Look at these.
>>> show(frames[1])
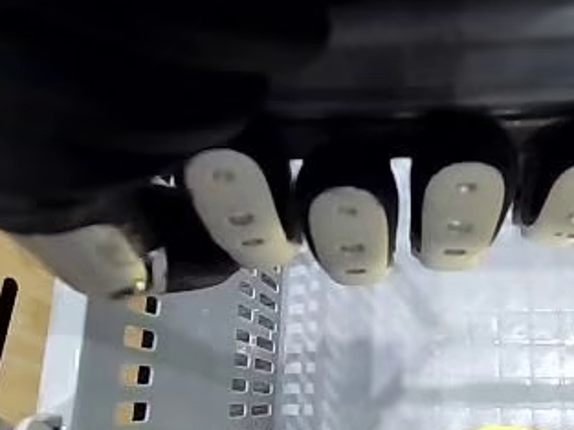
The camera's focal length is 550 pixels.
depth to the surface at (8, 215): 67 mm.
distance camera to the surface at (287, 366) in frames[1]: 363 mm.
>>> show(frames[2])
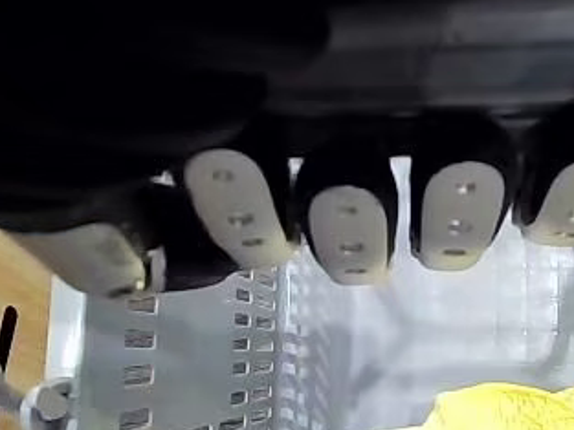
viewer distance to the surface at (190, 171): 78 mm.
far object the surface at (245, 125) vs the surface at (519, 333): The surface at (519, 333).
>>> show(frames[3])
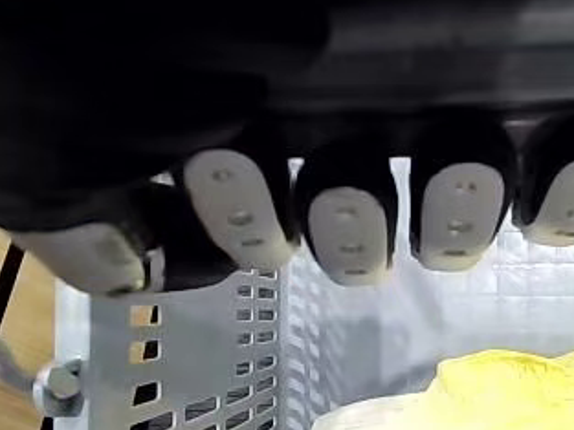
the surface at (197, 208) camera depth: 89 mm.
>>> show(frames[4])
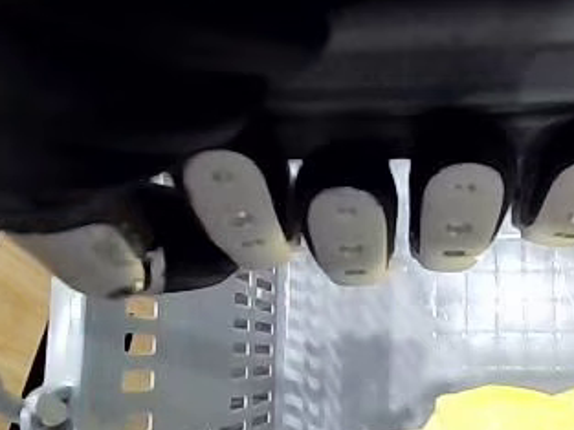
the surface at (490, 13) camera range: 66 mm.
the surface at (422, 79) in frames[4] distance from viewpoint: 73 mm.
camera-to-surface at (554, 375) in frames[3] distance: 295 mm.
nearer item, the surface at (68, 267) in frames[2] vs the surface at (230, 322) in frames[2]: The surface at (68, 267) in frames[2].
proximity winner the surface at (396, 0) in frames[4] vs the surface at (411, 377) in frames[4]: The surface at (396, 0) in frames[4].
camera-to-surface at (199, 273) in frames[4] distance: 106 mm.
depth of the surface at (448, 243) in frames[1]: 91 mm.
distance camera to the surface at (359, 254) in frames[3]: 94 mm.
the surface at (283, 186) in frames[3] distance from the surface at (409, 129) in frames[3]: 21 mm.
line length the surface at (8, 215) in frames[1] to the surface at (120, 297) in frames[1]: 37 mm.
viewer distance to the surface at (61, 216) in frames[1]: 73 mm.
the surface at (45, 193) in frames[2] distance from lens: 68 mm.
